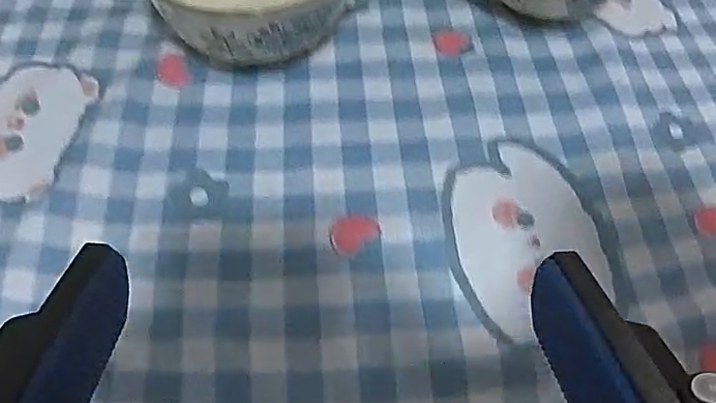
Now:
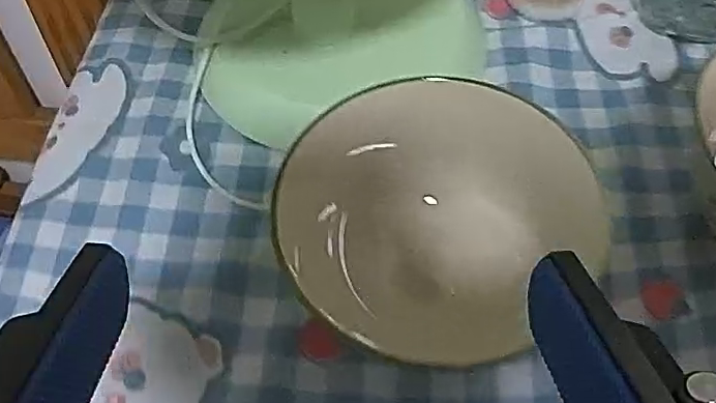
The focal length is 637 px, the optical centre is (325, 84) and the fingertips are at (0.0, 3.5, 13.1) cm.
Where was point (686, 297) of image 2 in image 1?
[472, 42]
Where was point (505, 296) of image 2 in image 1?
[318, 15]
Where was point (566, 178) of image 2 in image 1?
out of view
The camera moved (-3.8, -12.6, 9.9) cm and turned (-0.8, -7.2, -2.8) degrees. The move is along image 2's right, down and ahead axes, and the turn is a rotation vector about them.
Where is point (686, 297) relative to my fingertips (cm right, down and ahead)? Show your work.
In image 1: (472, 42)
Lens distortion: too large to triangulate
Depth ≈ 25.6 cm
Right of the camera ≈ 17.2 cm
Down from the camera ≈ 10.1 cm
From the fingertips = (right, down, depth) − fingertips = (17.2, 10.1, 25.6) − (0.0, 3.5, 13.1) = (17.2, 6.6, 12.5) cm
Would the fingertips close on that exact spot? no
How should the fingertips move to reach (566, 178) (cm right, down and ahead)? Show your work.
In image 1: out of view, so can't triangulate
Depth ≈ 24.0 cm
Right of the camera ≈ 9.6 cm
Down from the camera ≈ 3.7 cm
From the fingertips = (right, down, depth) − fingertips = (9.6, 3.7, 24.0) − (0.0, 3.5, 13.1) = (9.6, 0.2, 10.9) cm
Would the fingertips close on that exact spot? no
